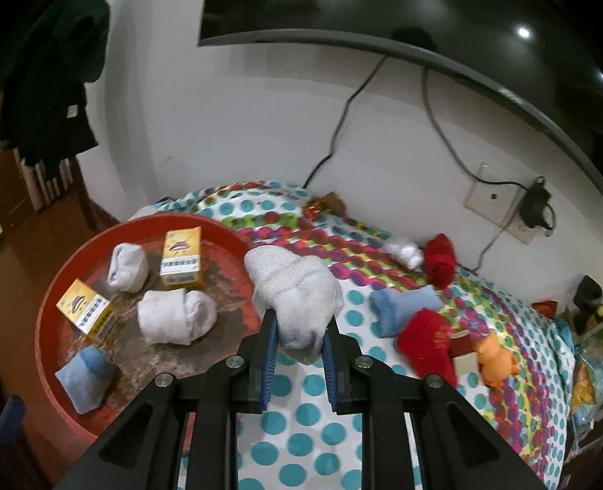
| depth of the blue sock near (400, 307) | 26.0 centimetres |
| depth of the spot at (337, 135) | 38.4 centimetres |
| depth of the small white sock near (406, 254) | 34.7 centimetres |
| depth of the spot at (401, 353) | 24.7 centimetres |
| depth of the white sock roll near (296, 296) | 11.0 centimetres |
| depth of the dotted bedspread near (300, 441) | 16.1 centimetres |
| estimated depth of the spot at (440, 265) | 32.0 centimetres |
